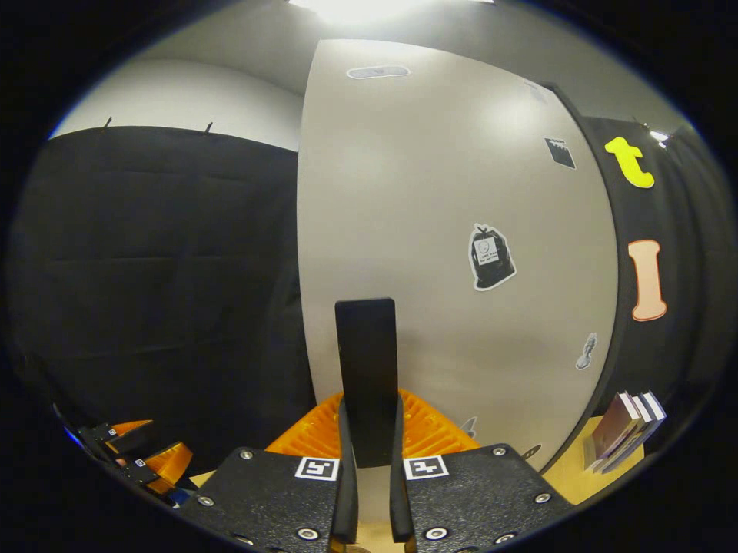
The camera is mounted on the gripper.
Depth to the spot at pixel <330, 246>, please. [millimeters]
222 millimeters.

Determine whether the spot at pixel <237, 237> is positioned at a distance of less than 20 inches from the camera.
No.

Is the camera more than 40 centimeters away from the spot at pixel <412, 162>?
No.

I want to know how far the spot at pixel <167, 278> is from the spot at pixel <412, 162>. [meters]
0.775 meters.

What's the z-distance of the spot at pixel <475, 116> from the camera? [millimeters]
182 millimeters.

